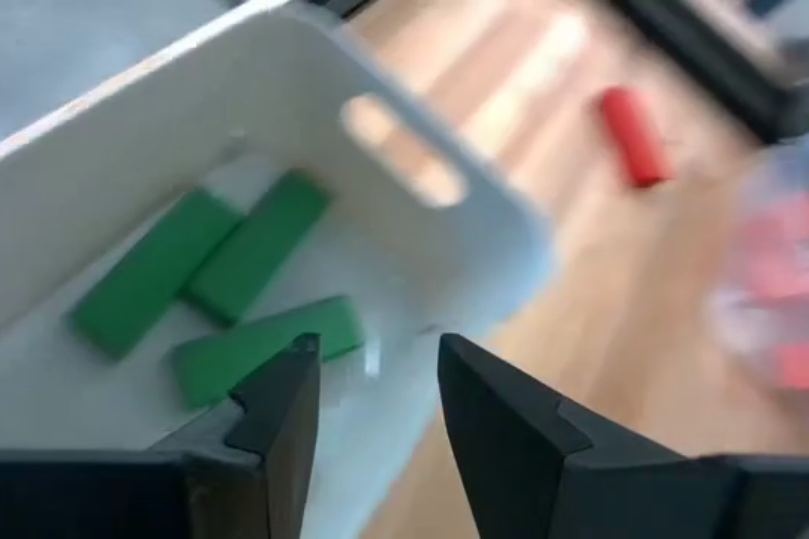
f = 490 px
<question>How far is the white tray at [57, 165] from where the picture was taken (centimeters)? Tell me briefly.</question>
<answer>I'd say 14.0cm.</answer>
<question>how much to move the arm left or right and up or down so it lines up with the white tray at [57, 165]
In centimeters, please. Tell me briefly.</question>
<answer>About 9.3cm to the left and 3.7cm up.</answer>
